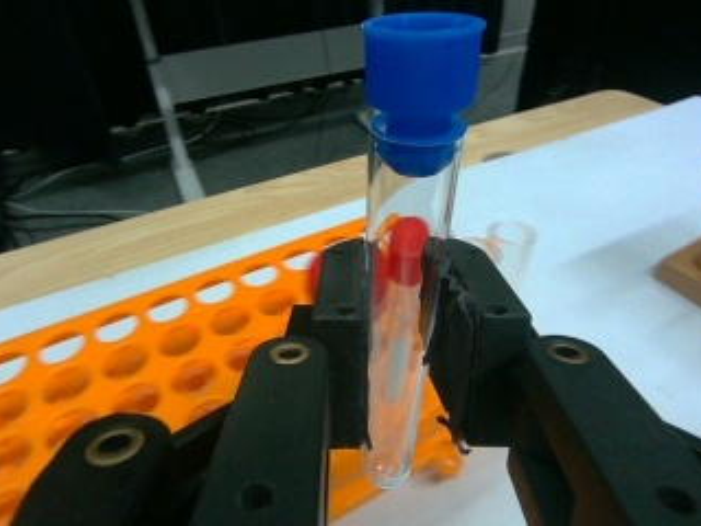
Measured from the camera, pixel (x=66, y=112) is 1433 mm away.
The distance from pixel (x=66, y=112) to the orange rack at (x=53, y=373) is 1525 mm.
The vector from pixel (x=191, y=235) to pixel (x=213, y=378) has a length of 210 mm.
Pixel (x=213, y=378) appears at a camera distance of 191 mm.
Depth comparison of the orange rack at (x=53, y=373) and pixel (x=33, y=257): the farther is pixel (x=33, y=257).
The distance from the blue cap at (x=421, y=73) to pixel (x=33, y=257) is 391 mm.
Between pixel (x=526, y=292) and the blue cap at (x=421, y=73), the one closer to the camera is the blue cap at (x=421, y=73).
